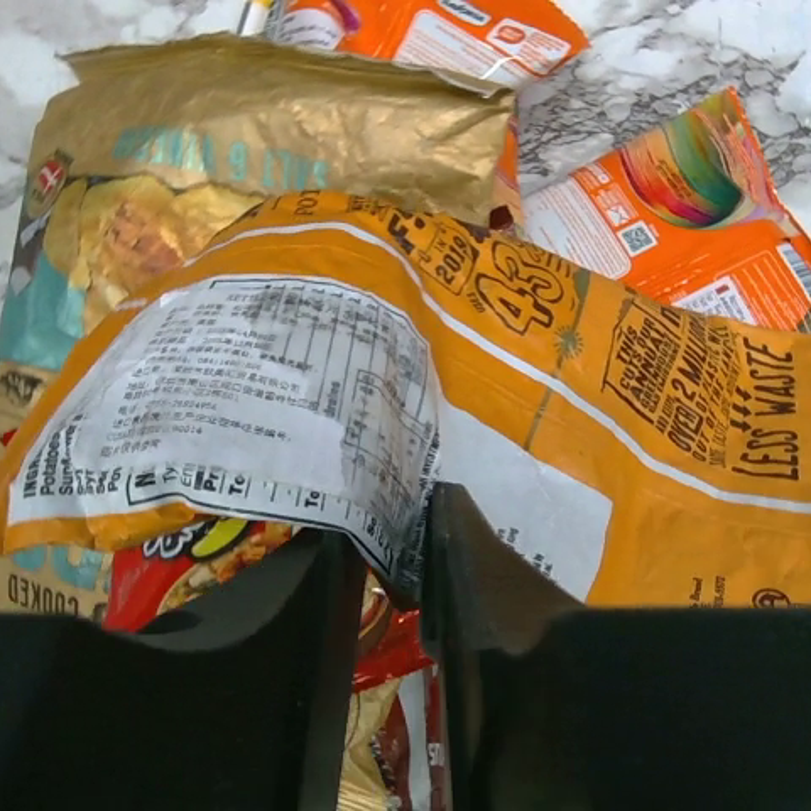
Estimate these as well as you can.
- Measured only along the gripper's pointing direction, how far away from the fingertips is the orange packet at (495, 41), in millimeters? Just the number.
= 188
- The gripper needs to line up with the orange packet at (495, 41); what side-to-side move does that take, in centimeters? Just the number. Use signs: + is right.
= 3.3
